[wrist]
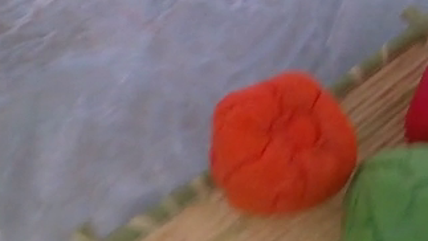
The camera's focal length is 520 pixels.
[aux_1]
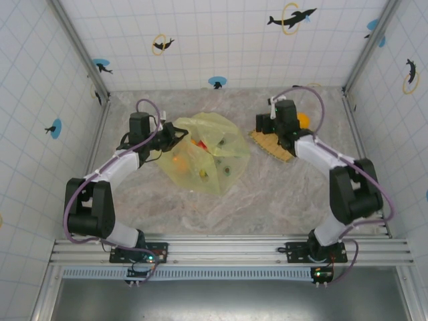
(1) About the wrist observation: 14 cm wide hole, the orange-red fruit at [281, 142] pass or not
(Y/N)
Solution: Y
